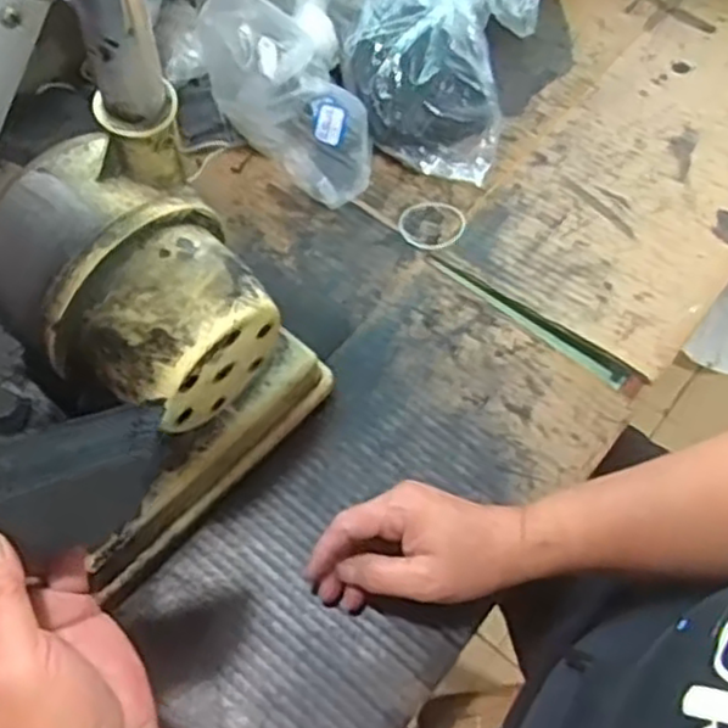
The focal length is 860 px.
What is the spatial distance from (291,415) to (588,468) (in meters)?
0.211

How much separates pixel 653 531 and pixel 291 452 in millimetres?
241

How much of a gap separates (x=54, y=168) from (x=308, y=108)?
287 mm

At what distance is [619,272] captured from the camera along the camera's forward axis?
0.669m

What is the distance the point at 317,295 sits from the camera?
65.9cm

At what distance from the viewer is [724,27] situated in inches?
32.44

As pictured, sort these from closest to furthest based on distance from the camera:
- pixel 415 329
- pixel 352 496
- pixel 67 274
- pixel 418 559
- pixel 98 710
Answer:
pixel 98 710, pixel 67 274, pixel 418 559, pixel 352 496, pixel 415 329

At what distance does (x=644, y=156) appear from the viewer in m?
0.733

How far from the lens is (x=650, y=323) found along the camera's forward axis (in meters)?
0.641

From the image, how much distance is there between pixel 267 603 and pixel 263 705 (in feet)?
0.198

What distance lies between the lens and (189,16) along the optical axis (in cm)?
69.6

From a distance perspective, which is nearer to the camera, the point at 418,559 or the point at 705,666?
the point at 705,666

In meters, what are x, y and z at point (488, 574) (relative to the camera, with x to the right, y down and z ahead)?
(0.072, 0.122, 0.506)

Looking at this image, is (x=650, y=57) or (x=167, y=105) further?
(x=650, y=57)

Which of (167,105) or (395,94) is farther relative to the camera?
(395,94)

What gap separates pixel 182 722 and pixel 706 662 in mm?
305

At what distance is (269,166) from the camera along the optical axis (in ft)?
2.332

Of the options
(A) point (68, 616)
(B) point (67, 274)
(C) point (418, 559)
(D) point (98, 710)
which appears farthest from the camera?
(C) point (418, 559)

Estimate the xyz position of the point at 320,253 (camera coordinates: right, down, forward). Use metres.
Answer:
(-0.034, -0.087, 0.676)

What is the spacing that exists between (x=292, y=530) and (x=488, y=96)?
0.380 metres

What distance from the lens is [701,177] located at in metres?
0.718

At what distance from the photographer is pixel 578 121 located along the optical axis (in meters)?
0.758

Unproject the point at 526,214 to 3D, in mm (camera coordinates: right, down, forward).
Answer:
(132, -122, 702)
